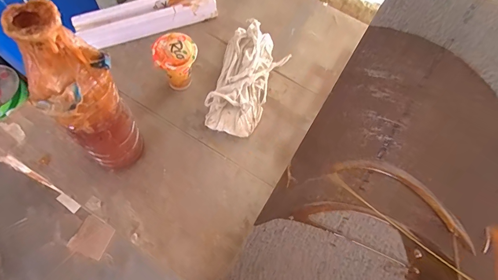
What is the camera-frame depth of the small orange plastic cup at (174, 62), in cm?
60.2
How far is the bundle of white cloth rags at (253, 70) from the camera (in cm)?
61.7
